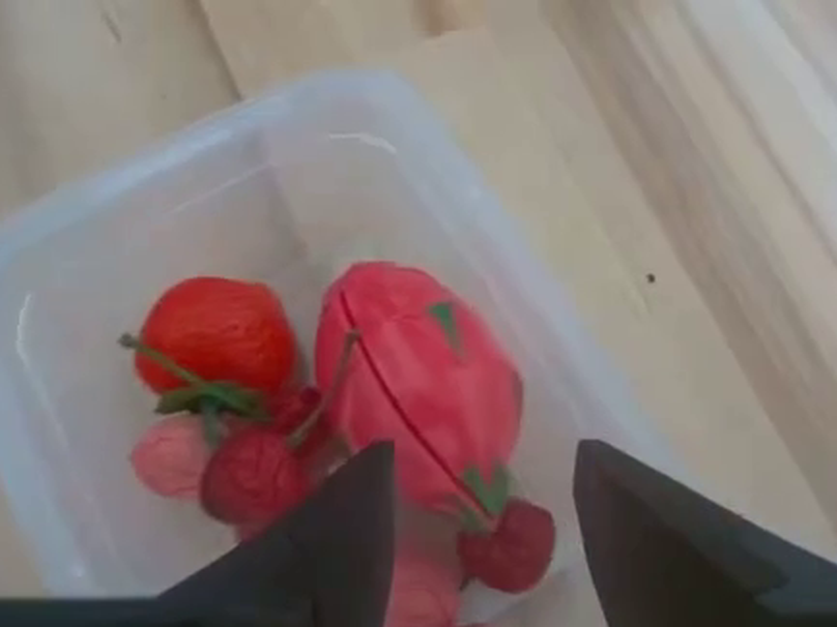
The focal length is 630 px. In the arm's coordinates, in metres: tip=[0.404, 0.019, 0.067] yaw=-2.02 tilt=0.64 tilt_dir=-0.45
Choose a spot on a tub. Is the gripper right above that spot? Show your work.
Tub: at (35, 289)
Where the gripper would land: (482, 477)
Gap right in the picture ≈ -0.106 m
Gap up in the picture ≈ 0.042 m
Picture right, in the arm's axes = (cos(yaw), sin(yaw)) = (cos(-2.02), sin(-2.02)) = (-0.434, -0.901)
Picture up, in the arm's axes = (-sin(yaw), cos(yaw)) = (0.901, -0.434)
Move = gap right × picture right + gap up × picture up = -0.106 × (-0.434, -0.901) + 0.042 × (0.901, -0.434) = (0.084, 0.077) m
Target = tip + move = (0.404, 0.019) + (0.084, 0.077) = (0.488, 0.096) m
Distance to move = √(0.084² + 0.077²) = 0.114 m
Lined up (within 0.02 m)? 0.114 ≥ 0.02, so no
